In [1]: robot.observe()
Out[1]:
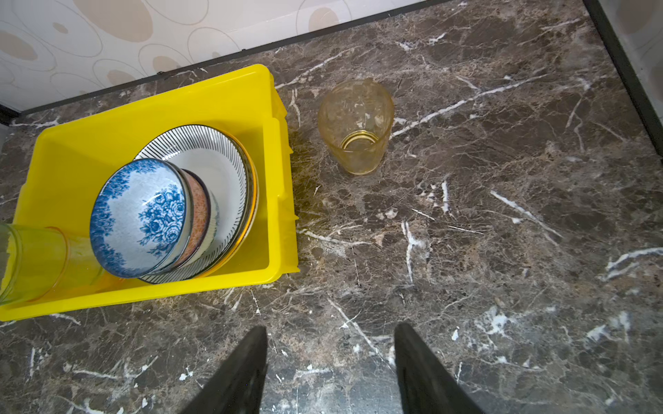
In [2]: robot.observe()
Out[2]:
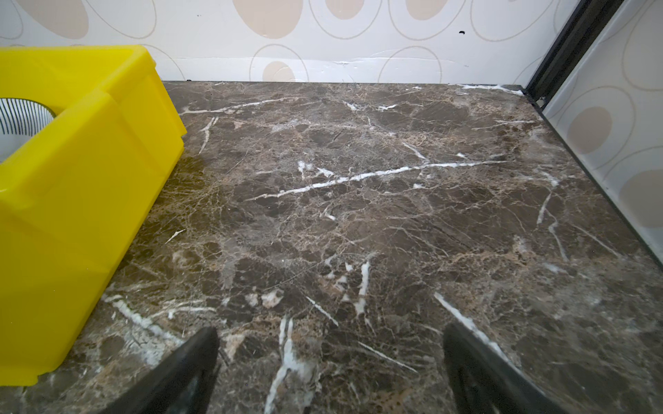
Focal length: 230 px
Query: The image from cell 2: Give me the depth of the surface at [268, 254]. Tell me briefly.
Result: Somewhere near 0.198 m.
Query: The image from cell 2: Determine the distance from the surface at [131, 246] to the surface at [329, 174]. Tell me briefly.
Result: Roughly 0.191 m in a straight line.
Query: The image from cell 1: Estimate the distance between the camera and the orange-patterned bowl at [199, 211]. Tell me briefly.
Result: Close to 0.245 m.
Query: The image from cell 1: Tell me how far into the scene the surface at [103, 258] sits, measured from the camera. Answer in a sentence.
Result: I'd say 0.240 m.
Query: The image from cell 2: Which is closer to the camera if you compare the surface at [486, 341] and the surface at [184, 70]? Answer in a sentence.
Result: Pretty sure it's the surface at [486, 341].
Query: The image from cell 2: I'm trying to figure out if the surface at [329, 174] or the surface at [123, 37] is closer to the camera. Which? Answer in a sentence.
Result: It's the surface at [329, 174].
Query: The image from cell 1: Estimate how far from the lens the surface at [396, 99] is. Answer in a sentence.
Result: The depth is 0.349 m.
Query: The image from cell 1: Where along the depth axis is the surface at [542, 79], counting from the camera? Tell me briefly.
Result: Maybe 0.313 m.
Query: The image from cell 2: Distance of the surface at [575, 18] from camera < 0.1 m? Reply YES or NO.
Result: NO.
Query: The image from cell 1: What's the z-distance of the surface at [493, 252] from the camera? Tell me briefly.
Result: Looks like 0.275 m.
